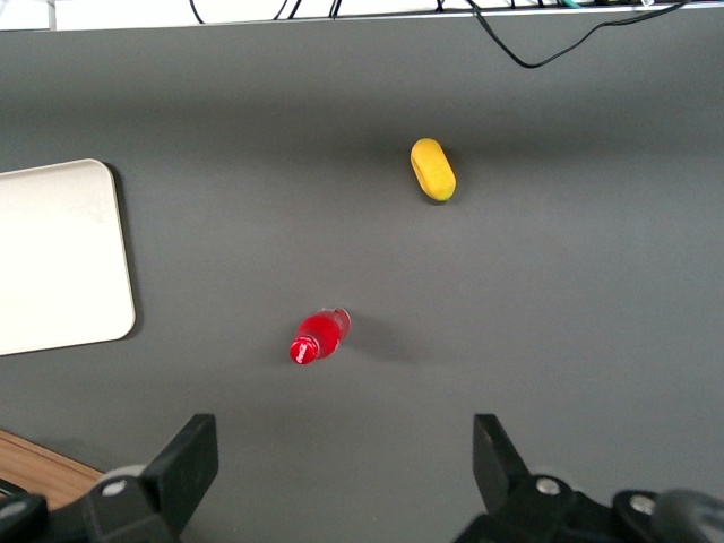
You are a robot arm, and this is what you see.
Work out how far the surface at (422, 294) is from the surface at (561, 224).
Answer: 212 millimetres.
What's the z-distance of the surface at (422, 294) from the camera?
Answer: 635 millimetres.
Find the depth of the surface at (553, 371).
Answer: 628 millimetres.
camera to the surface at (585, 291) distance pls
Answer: 616 millimetres.
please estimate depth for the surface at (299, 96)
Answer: 641 millimetres.
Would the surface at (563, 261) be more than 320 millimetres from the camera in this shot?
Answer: Yes.
